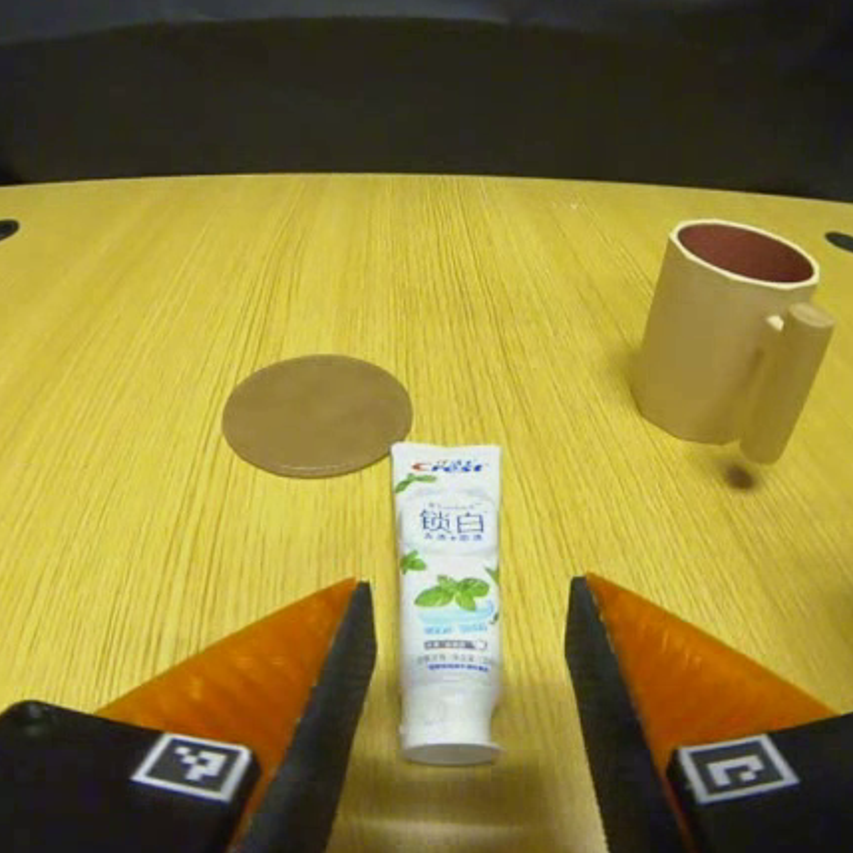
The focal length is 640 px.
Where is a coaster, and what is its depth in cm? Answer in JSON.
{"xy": [317, 414], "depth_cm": 29.6}
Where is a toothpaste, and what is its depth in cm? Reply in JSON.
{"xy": [446, 599], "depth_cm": 18.2}
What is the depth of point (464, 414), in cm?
31.1
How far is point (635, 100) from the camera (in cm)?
62.0
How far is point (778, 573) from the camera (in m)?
0.228
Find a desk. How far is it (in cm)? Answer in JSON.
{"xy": [14, 500], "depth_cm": 21.9}
